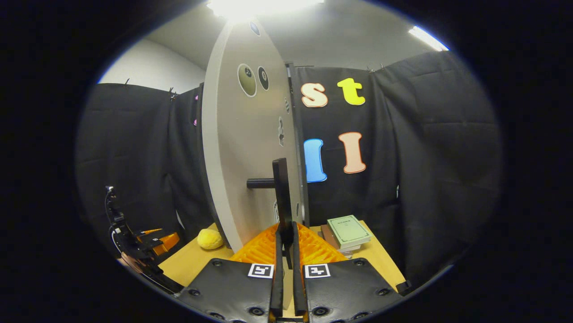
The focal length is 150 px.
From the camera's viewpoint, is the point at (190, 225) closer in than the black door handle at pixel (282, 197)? no
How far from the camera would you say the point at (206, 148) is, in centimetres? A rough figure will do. 9 cm
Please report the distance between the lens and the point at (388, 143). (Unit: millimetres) 797 mm
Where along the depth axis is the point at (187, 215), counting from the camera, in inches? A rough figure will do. 35 in
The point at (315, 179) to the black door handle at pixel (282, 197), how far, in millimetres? 827 mm
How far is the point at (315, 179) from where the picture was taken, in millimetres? 909 mm
